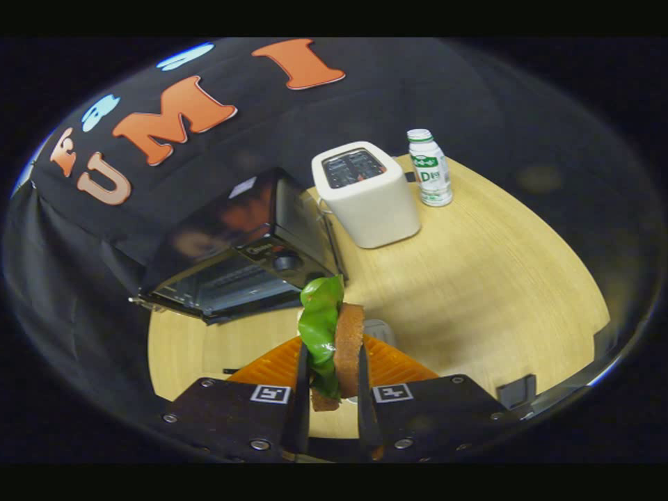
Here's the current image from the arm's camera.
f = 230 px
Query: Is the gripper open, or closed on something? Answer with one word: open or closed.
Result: closed
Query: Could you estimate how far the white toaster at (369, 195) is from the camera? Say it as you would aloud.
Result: twenty-nine centimetres
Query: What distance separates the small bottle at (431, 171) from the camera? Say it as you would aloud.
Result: thirty-four centimetres
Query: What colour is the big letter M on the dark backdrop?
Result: orange
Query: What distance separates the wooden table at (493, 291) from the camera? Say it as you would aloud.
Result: twenty-five centimetres
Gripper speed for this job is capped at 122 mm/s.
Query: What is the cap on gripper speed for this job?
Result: 122 mm/s
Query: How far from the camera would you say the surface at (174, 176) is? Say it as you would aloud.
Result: fifty-two centimetres
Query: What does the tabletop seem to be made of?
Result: light wood
